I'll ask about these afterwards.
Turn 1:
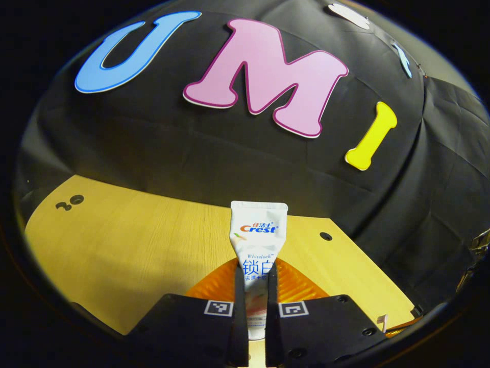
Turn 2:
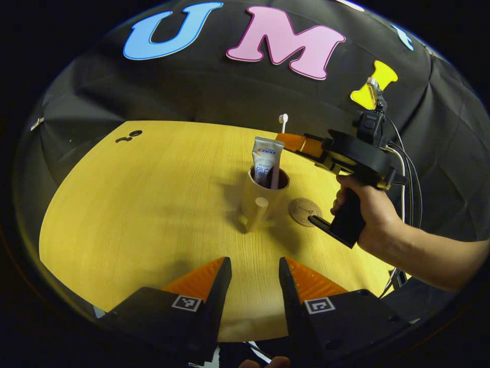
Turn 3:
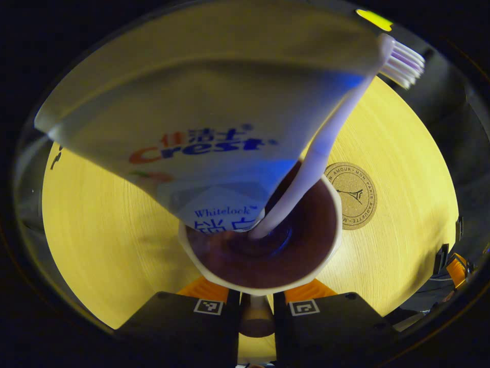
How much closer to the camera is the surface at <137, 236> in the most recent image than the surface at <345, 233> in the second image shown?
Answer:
2.4 cm
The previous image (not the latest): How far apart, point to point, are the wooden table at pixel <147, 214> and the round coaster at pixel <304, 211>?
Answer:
~34.9 cm
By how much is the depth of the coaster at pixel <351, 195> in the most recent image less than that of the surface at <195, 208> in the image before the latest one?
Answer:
15.2 cm
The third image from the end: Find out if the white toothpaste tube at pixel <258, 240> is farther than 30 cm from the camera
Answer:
no
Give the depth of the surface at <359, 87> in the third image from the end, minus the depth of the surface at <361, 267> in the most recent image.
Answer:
18.5 cm
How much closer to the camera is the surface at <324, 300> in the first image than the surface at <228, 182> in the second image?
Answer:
33.5 cm
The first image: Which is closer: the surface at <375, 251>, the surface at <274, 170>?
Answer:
the surface at <274, 170>
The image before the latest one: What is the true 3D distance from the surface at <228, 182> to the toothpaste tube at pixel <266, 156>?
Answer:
~15.8 cm
